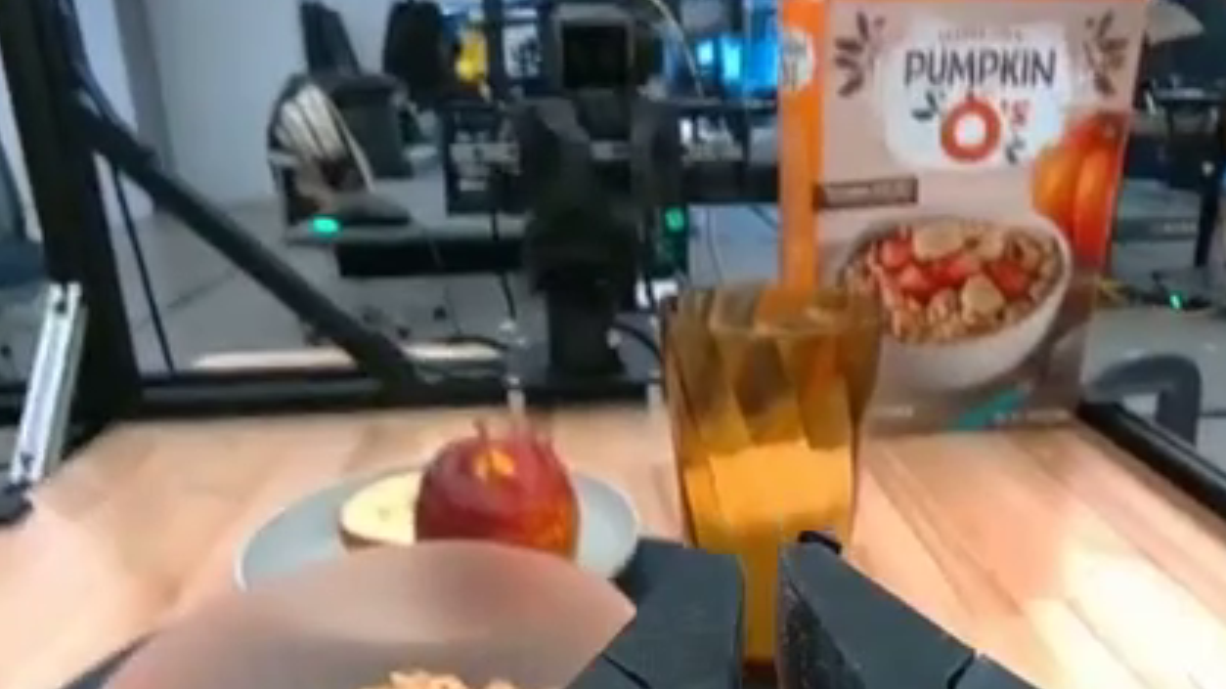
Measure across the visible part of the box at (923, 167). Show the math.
Real size ≈ 22.0 cm
Opposite edges: (781, 172), (1121, 162)
Apparent size = √((1121 − 781)² + (172 − 162)²) = 340 px
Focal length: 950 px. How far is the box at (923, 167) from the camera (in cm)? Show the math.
Depth = focal length × real size ÷ apparent size = 950 × 22.0 ÷ 340 = 61.5 cm
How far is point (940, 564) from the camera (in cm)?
50.0
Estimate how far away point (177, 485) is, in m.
0.606
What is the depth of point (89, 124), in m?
0.651
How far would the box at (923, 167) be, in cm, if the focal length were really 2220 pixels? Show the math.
Depth = focal length × real size ÷ apparent size = 2220 × 22.0 ÷ 340 = 143.6 cm
